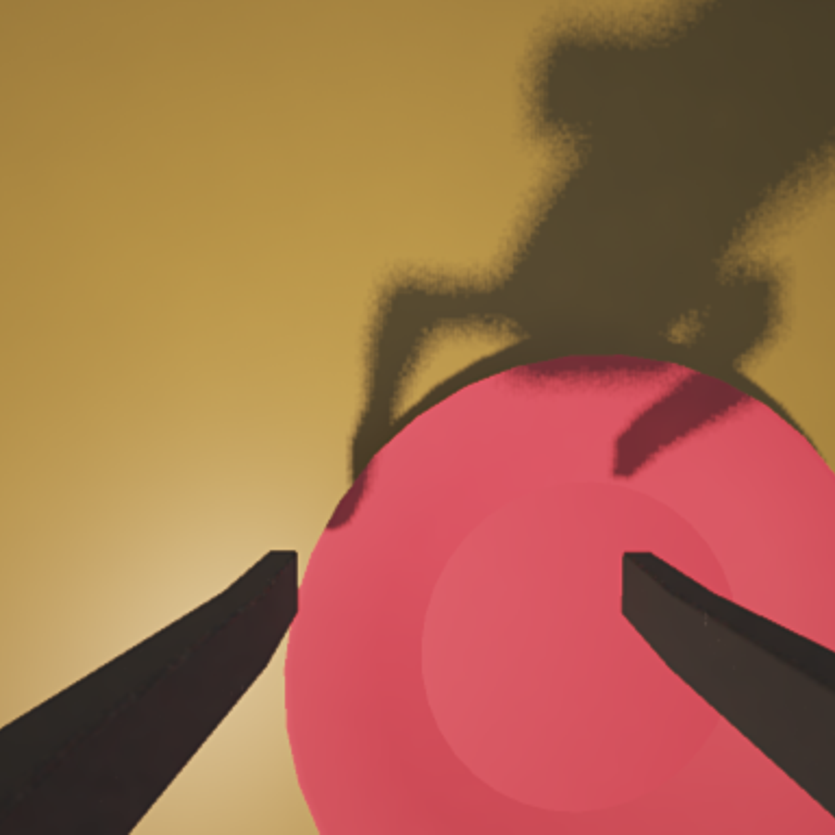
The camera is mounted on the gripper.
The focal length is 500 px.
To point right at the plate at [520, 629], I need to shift 2.9 centimeters to the right and 4.3 centimeters down.
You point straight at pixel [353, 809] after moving 3.6 centimeters to the left and 9.8 centimeters down.
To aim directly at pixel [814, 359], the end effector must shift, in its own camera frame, up.
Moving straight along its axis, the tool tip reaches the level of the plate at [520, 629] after 5.9 centimeters.
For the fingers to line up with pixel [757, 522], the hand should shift 12.8 centimeters to the right.
